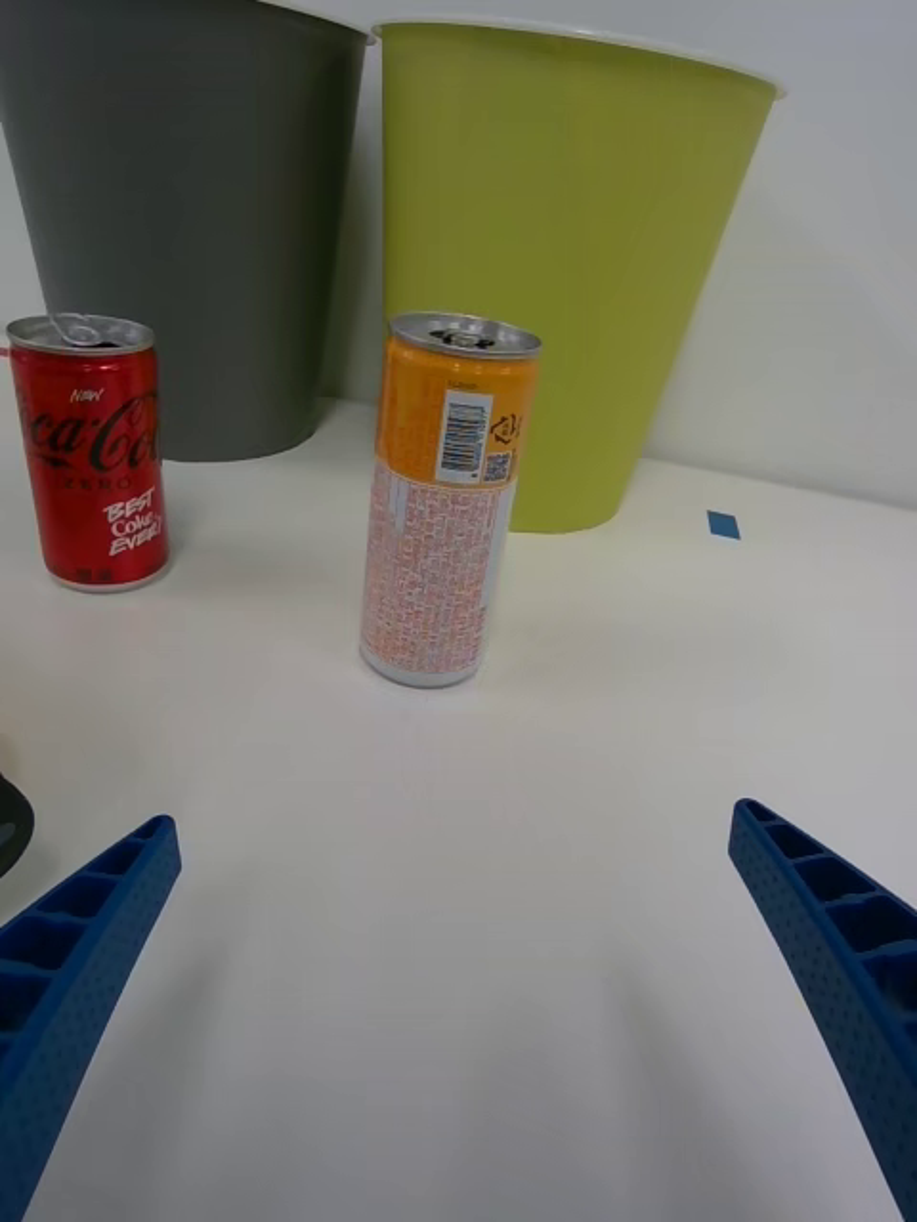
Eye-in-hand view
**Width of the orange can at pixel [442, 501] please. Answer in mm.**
Looks like 50 millimetres.

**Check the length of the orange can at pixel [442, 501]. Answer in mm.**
It measures roughly 139 millimetres.

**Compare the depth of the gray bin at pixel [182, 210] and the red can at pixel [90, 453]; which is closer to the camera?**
The red can sits closer.

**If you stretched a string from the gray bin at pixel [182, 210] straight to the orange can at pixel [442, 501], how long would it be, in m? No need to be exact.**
That's roughly 0.24 metres.

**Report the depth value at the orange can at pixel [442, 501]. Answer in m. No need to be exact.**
Maybe 0.25 metres.

